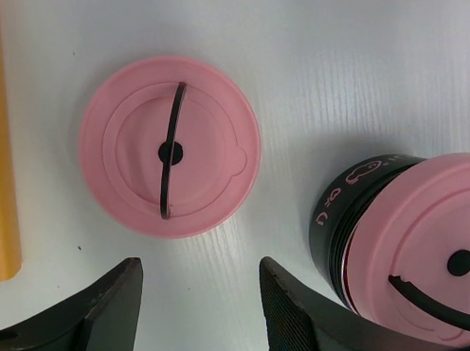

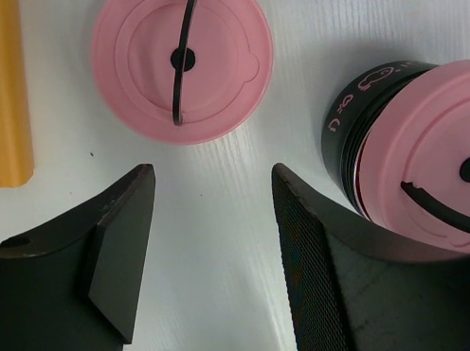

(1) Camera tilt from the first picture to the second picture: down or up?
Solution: Down.
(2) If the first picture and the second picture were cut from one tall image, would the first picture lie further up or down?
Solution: Up.
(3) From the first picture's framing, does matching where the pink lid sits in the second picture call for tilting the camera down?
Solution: Yes.
